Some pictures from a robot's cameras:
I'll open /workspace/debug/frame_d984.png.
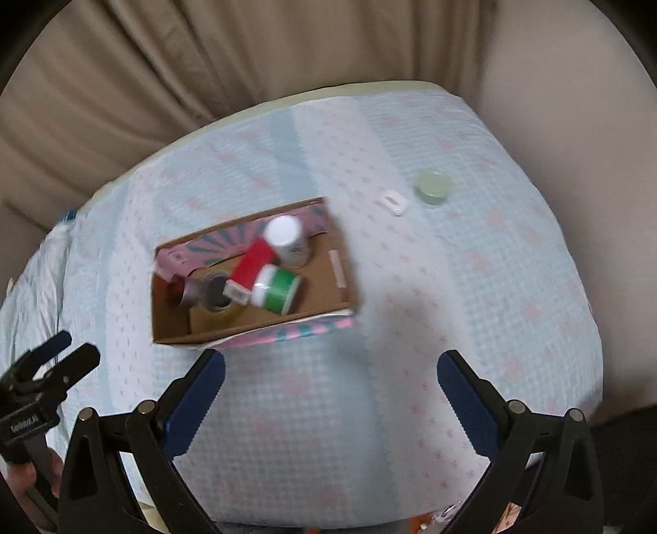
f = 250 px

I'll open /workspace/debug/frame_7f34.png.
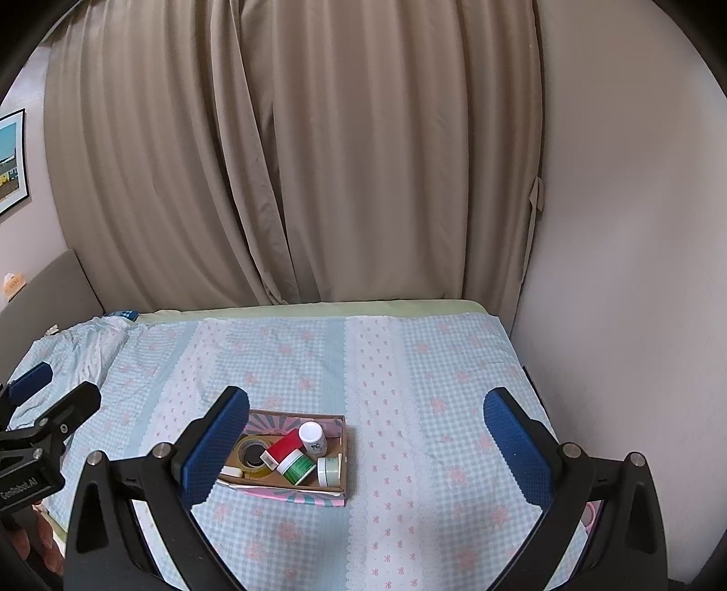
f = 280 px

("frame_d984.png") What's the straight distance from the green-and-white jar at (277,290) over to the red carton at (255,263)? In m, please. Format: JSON {"result_m": 0.057}
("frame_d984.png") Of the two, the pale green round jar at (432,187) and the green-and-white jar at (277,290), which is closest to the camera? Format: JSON {"result": "green-and-white jar"}
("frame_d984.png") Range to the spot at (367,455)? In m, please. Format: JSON {"result_m": 0.311}
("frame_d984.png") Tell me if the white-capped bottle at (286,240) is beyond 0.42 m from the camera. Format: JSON {"result": false}
